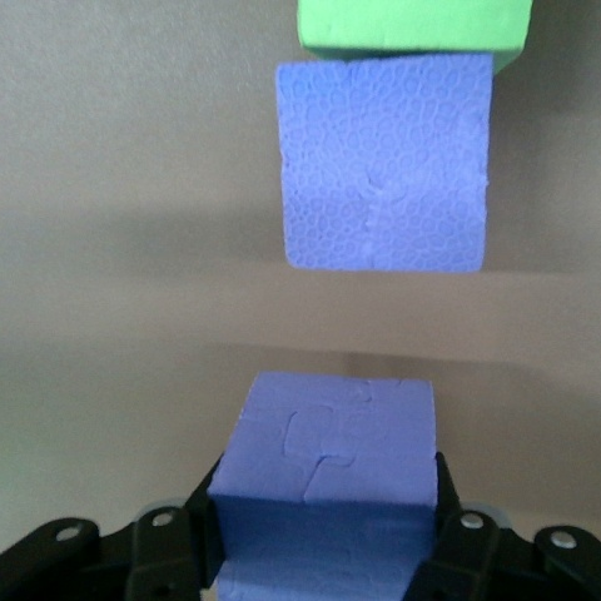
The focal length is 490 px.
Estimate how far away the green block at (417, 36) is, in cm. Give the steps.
Real span ≈ 5.9 cm
Edges: (298, 36), (526, 36)
Apparent span = 526 - 298 = 228 px
Depth = focal length * real span / apparent span = 490 * 5.9 / 228 = 12.7 cm
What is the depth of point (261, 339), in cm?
22.4
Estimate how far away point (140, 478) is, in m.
0.262
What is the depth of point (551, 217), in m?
0.188
